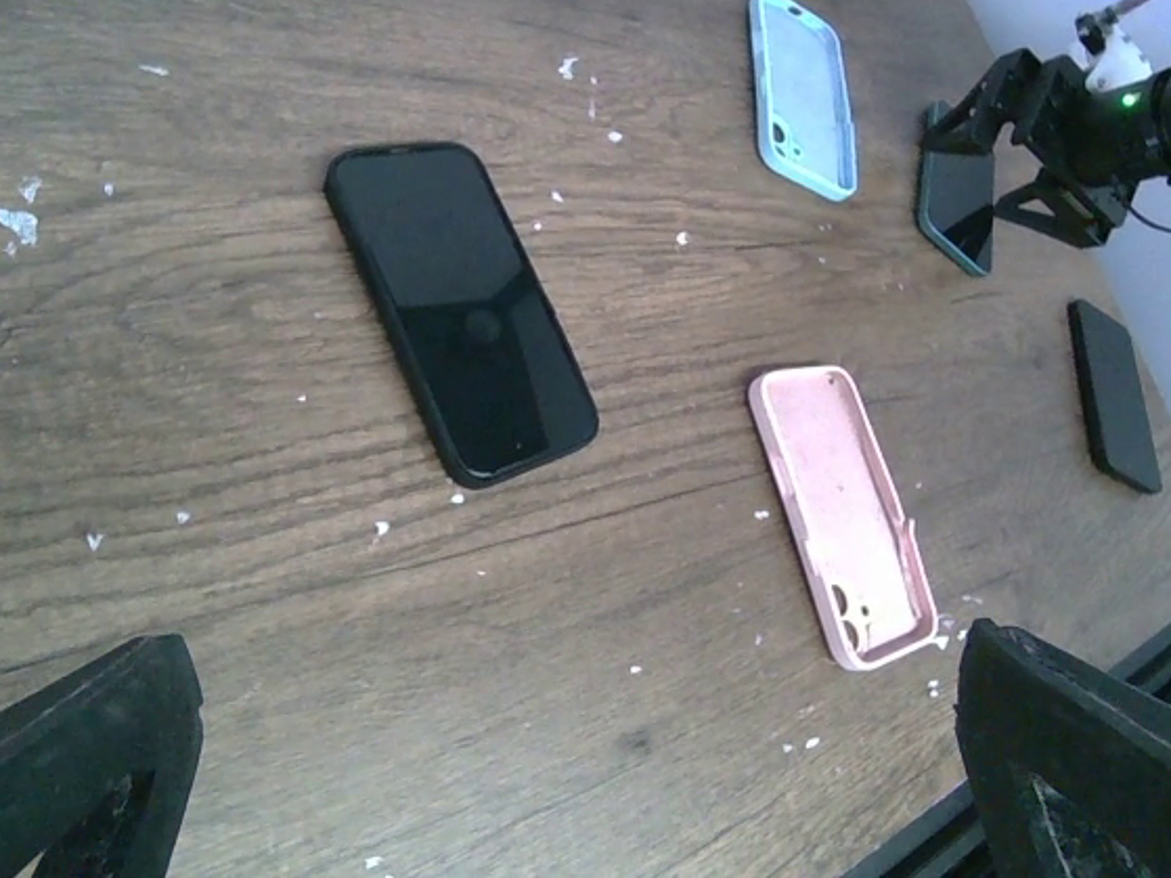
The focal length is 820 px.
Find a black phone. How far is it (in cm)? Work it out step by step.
Pixel: (459, 313)
Endpoints: (392, 145), (533, 467)
Span in pixels = √((533 - 392)² + (467 - 145)²) = 352 px
True span ≈ 15.3 cm
Distance from the camera = focal length × true span / span in pixels = 820 × 15.3 / 352 = 35.6 cm
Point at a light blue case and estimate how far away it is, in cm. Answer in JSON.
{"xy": [805, 66], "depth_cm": 55.8}
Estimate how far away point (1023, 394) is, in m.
0.560
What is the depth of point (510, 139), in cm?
40.6
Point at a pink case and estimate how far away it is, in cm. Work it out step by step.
Pixel: (847, 512)
Endpoints: (799, 368), (894, 658)
Span in pixels = √((894 - 799)² + (658 - 368)²) = 305 px
True span ≈ 15.6 cm
Distance from the camera = focal length × true span / span in pixels = 820 × 15.6 / 305 = 41.9 cm
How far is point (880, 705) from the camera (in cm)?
39.7
